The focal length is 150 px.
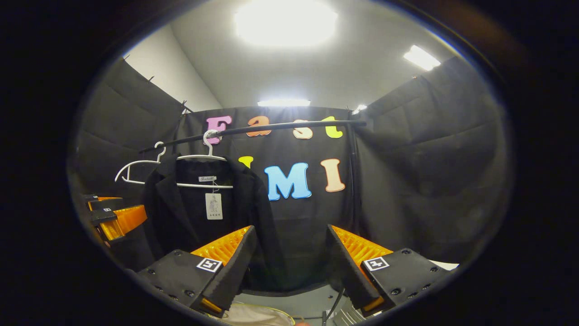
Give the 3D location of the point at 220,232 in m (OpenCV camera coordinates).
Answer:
(-0.221, 0.235, 0.378)

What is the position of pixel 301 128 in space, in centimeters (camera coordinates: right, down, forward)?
(9.5, -36.2, 119.1)

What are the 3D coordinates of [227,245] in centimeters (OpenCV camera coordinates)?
(-5.5, 7.8, 10.0)

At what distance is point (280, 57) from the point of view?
165.4 centimetres

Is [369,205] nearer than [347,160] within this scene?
Yes

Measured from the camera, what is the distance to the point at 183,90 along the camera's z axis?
5.071ft

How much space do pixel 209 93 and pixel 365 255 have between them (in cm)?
330.8

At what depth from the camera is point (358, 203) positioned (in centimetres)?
91.1

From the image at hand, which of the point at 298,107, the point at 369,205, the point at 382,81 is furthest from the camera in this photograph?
the point at 382,81

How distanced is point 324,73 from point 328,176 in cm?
219.2

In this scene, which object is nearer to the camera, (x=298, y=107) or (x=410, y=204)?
(x=410, y=204)

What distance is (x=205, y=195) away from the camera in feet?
1.188

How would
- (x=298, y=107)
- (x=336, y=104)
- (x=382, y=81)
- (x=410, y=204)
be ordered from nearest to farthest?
1. (x=410, y=204)
2. (x=298, y=107)
3. (x=382, y=81)
4. (x=336, y=104)

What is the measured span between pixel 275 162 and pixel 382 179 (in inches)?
30.81

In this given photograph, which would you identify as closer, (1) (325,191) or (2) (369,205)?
(2) (369,205)

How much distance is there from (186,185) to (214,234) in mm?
192

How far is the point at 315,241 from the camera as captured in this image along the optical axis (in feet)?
2.959

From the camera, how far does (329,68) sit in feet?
6.116

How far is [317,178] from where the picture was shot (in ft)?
3.432

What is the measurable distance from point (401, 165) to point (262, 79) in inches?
101.29

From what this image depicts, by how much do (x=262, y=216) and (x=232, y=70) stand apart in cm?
261.8

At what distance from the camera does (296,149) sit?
1127mm

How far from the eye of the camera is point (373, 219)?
0.763m
